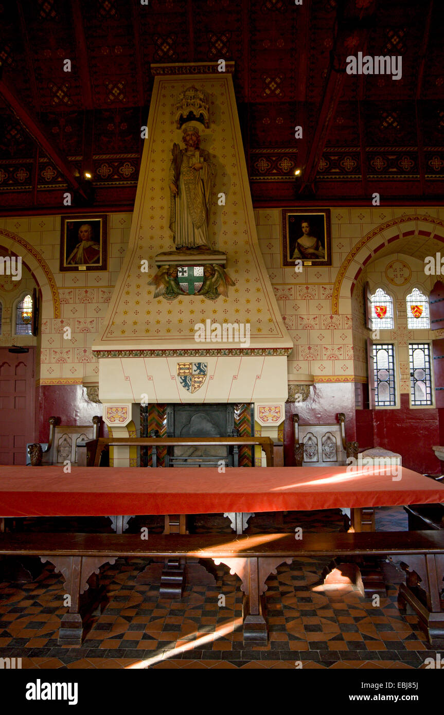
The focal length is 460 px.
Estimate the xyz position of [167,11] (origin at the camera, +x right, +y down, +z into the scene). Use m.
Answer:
(-1.00, -6.41, 8.56)

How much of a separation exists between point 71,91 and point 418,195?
7044 mm

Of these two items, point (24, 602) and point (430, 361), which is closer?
point (24, 602)

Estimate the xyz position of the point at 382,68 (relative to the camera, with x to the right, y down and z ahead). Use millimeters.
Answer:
(3064, -5514, 8836)

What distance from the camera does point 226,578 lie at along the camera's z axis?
14.4 feet

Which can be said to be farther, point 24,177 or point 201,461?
point 24,177

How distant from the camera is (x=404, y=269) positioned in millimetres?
10250

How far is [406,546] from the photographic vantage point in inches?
128

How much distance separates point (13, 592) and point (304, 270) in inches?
270

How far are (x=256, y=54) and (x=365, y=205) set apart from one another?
355 centimetres

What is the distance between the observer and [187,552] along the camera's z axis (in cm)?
321

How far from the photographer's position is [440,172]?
29.1 ft

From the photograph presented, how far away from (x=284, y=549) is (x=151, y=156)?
7.36 meters

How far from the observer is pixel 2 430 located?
33.0 ft

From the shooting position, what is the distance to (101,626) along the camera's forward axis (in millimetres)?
3436

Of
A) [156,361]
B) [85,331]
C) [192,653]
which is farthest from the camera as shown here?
[85,331]

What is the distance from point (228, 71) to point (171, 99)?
3.84 feet

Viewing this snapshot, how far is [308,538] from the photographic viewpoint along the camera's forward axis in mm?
3521

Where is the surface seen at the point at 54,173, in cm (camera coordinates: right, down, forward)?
(-329, -361, 908)

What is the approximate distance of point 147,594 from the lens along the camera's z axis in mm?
4031

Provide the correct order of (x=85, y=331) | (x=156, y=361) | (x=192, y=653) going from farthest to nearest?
(x=85, y=331) → (x=156, y=361) → (x=192, y=653)

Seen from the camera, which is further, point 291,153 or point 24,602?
point 291,153
